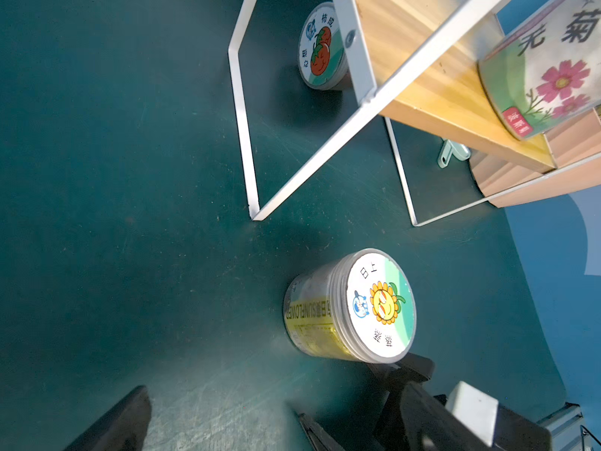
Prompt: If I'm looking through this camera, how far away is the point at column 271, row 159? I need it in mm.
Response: 280 mm

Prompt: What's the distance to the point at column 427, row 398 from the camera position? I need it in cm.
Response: 7.8 cm

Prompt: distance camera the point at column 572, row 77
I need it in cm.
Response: 19.6 cm

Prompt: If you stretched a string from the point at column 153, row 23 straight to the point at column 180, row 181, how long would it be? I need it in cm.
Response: 15.6 cm

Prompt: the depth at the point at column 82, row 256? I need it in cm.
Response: 16.0 cm

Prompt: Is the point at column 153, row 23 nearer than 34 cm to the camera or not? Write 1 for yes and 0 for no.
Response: 1

